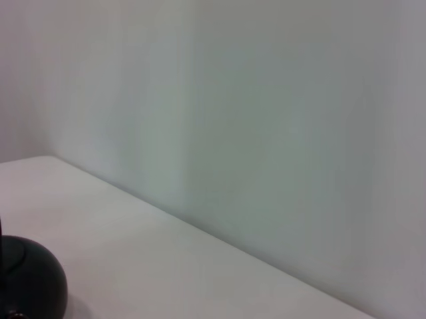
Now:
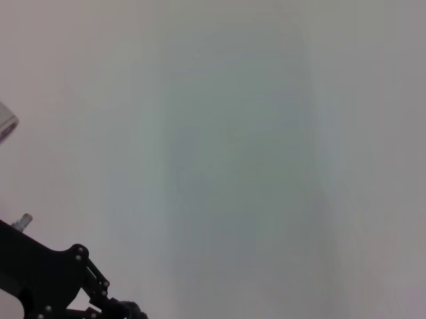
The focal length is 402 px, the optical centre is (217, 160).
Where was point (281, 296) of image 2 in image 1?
[298, 175]
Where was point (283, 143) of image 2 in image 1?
out of view
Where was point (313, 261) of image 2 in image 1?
[347, 143]
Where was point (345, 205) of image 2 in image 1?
[409, 81]
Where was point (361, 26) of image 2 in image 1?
out of view
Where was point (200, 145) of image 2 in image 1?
out of view
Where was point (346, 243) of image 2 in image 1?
[396, 129]
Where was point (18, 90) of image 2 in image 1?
out of view
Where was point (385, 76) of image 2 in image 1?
out of view
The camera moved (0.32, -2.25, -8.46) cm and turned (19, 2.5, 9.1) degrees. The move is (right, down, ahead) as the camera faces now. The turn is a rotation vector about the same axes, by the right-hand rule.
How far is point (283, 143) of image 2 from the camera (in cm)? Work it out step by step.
Match in image 1: out of view, so can't triangulate
Depth by eye ≈ 47.2 cm
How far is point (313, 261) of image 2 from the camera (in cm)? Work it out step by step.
Match in image 1: (347, 143)
Lens distortion: small
Without the rotation = (347, 143) rotated by (-19, -2.5, -9.1) degrees = (338, 258)
Shift in x = 338 - 313 = 25 px
Pixels from centre = 338 - 217 = 121 px
Depth = (focal length * move right - pixels from centre * move ahead) / shift = (402 * 0.32 - 121 * (-8.46)) / 25 = (128.64 - (-1023.66)) / 25 = 1152.3 / 25 = 46.1 cm
